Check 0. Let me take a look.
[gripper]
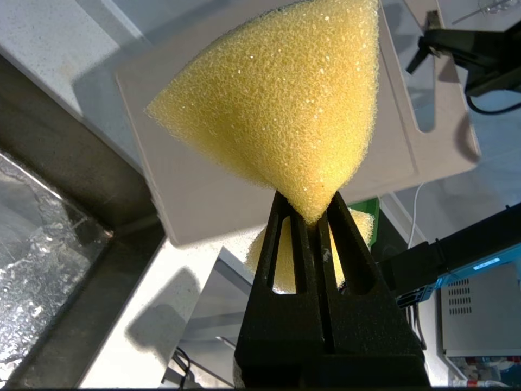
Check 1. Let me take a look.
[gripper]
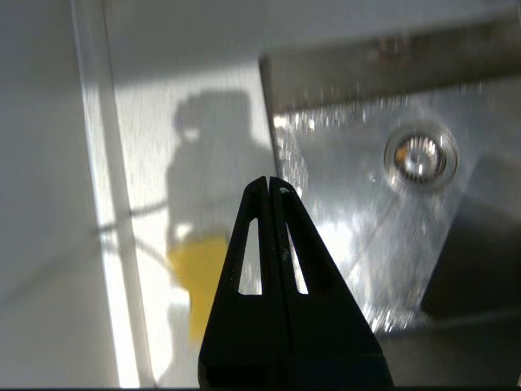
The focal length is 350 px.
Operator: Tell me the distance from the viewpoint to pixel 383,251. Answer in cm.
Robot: Seen from the camera, pixel 383,251 lies at a depth of 58.2 centimetres.
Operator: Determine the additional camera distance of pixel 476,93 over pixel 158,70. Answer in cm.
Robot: The depth of pixel 476,93 exceeds that of pixel 158,70 by 21.1 centimetres.
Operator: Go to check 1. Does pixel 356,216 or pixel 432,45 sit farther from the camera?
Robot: Comparing pixel 356,216 with pixel 432,45, the object at greater depth is pixel 356,216.
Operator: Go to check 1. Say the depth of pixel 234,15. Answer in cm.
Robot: The distance from the camera to pixel 234,15 is 37.9 centimetres.
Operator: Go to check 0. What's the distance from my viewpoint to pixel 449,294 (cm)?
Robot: The camera is separated from pixel 449,294 by 128.9 centimetres.
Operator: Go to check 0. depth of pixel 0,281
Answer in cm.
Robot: The camera sees pixel 0,281 at a depth of 58.5 centimetres.
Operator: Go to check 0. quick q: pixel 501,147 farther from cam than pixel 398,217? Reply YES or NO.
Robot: NO
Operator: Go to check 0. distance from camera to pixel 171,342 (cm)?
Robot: The z-distance from the camera to pixel 171,342 is 53.0 centimetres.
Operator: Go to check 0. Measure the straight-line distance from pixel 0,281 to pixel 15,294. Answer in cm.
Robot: Taking depth into account, pixel 0,281 and pixel 15,294 are 3.1 centimetres apart.
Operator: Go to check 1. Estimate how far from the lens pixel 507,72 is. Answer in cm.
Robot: The z-distance from the camera to pixel 507,72 is 55.5 centimetres.
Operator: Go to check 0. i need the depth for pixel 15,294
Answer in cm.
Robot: Along the camera's viewing axis, pixel 15,294 is 59.3 centimetres out.
